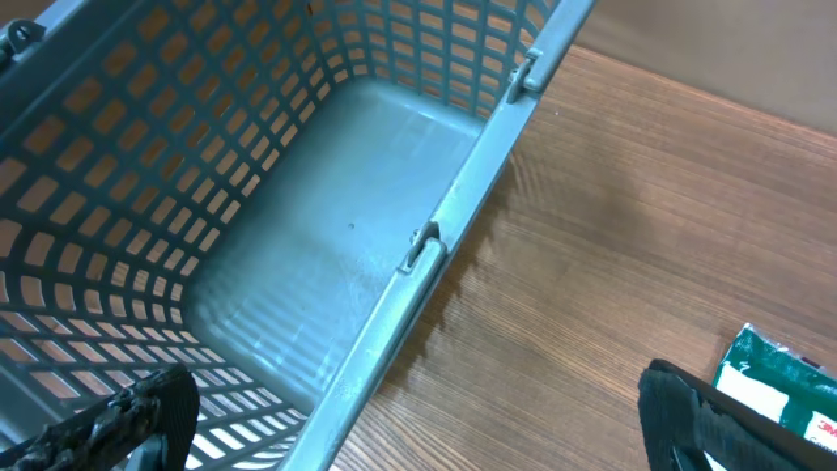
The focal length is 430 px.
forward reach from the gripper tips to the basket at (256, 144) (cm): 37.5
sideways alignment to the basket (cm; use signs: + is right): -17.4
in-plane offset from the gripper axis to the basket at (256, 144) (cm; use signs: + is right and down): [-17.4, 3.8]
